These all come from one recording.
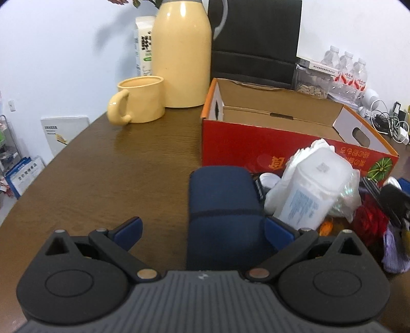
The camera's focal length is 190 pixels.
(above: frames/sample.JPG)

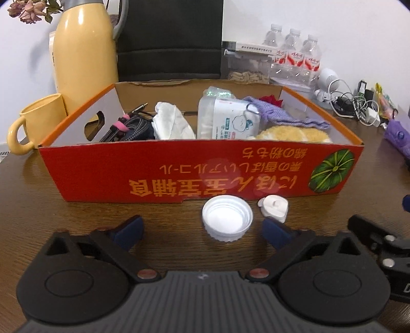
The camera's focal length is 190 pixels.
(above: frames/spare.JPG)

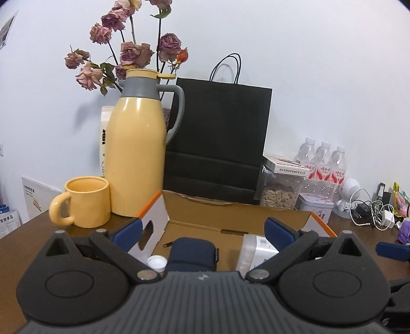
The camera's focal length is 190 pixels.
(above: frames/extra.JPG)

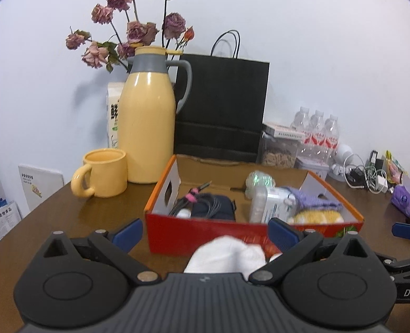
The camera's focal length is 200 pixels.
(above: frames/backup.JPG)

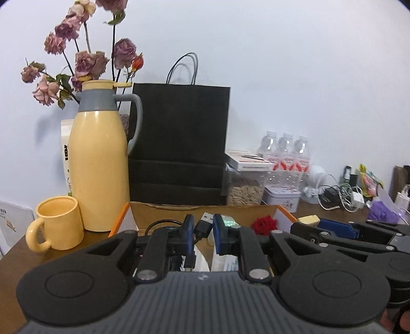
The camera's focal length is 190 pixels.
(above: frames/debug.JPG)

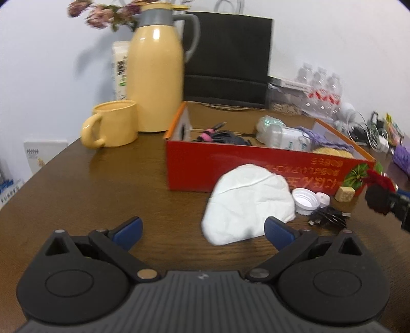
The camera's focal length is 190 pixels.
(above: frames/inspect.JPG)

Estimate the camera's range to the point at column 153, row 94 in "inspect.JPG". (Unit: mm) The point at column 153, row 94 in "inspect.JPG" sits about 379 millimetres away.
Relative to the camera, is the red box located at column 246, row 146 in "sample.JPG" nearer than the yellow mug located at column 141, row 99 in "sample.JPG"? Yes.
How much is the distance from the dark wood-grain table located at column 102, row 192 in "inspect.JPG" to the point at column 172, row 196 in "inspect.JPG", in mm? Straight line: 97 millimetres.
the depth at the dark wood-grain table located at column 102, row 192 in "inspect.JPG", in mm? Looks like 232 millimetres.
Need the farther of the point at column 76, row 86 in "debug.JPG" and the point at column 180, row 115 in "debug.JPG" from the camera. The farther one is the point at column 180, row 115 in "debug.JPG".
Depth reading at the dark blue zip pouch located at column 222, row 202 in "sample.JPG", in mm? It's about 170 millimetres away.
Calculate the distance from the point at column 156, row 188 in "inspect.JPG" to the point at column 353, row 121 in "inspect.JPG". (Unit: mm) Approximately 757 millimetres.
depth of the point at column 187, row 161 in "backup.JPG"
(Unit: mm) The camera is 430 millimetres from the point at column 187, row 161 in "backup.JPG".
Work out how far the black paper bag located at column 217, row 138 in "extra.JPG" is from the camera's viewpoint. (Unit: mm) Maybe 480 millimetres.
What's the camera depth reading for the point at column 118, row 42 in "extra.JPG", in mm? It's 537 millimetres away.
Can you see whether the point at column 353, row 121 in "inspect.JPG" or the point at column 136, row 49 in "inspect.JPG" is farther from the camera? The point at column 353, row 121 in "inspect.JPG" is more distant.
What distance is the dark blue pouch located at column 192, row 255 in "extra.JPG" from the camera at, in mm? 257 millimetres from the camera.
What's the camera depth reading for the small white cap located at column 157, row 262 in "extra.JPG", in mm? I'd say 251 millimetres.
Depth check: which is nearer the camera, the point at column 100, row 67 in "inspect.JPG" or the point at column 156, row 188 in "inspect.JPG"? The point at column 156, row 188 in "inspect.JPG", by the look of it.
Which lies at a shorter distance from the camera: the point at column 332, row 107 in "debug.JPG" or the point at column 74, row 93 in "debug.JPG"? The point at column 74, row 93 in "debug.JPG" is closer to the camera.
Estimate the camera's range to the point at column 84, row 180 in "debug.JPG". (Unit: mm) Estimated at 323 millimetres.
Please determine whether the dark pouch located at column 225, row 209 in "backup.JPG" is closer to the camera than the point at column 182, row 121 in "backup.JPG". Yes.
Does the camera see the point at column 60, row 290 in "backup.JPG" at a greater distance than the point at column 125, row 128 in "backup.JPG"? No.
